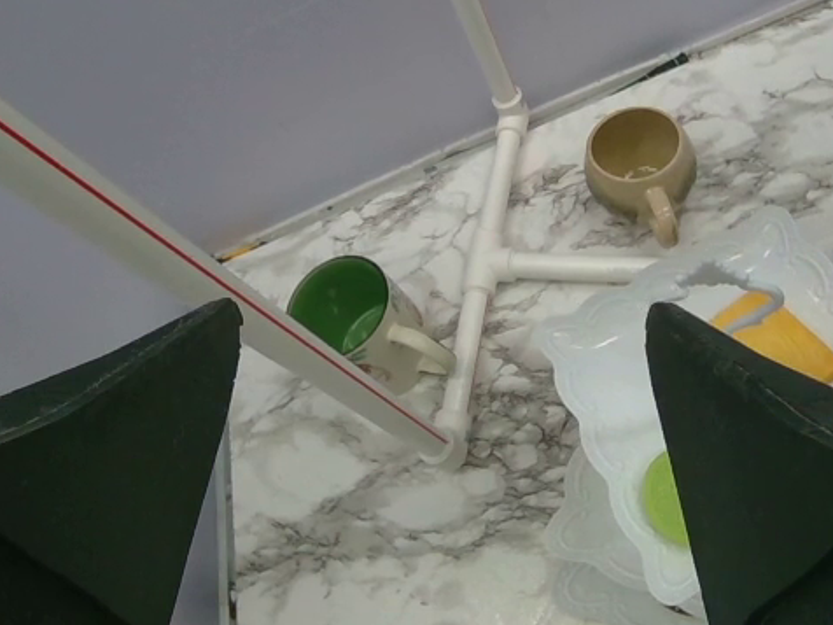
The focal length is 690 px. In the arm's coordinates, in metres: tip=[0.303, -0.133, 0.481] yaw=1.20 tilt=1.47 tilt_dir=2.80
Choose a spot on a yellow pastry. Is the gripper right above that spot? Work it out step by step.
Yellow pastry: pixel (779, 338)
Going straight down, the gripper lands at: (628, 552)
Offset right in the picture ≈ 0.095 m
Offset up in the picture ≈ 0.069 m
Picture right, in the arm's axes = (cos(yaw), sin(yaw)) = (cos(1.20), sin(1.20)) = (0.362, 0.932)
Picture up, in the arm's axes = (-sin(yaw), cos(yaw)) = (-0.932, 0.362)
Move = offset right × picture right + offset up × picture up = 0.095 × (0.362, 0.932) + 0.069 × (-0.932, 0.362) = (-0.030, 0.114) m
Target = tip + move = (0.303, -0.133) + (-0.030, 0.114) = (0.273, -0.019) m
Distance to move = √((-0.030)² + 0.114²) = 0.118 m
Lined up (within 0.02 m)? 0.118 ≥ 0.02, so no
